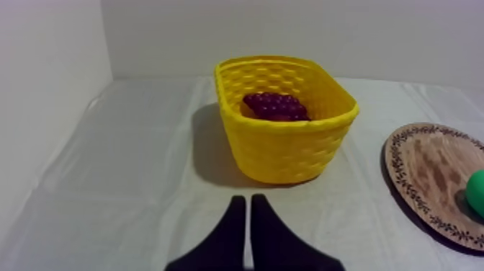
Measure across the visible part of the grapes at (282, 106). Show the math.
Real span: about 10.8 cm
Endpoints: (247, 106), (305, 106)
Apparent span = 305 - 247 = 58 px
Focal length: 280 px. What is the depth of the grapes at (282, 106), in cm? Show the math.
Distance = focal length * real span / apparent span = 280 * 10.8 / 58 = 52.1 cm
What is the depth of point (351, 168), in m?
0.424
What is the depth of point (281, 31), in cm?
65.5
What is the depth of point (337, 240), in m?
0.316
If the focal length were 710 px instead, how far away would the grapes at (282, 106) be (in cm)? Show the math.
Distance = focal length * real span / apparent span = 710 * 10.8 / 58 = 132.2 cm
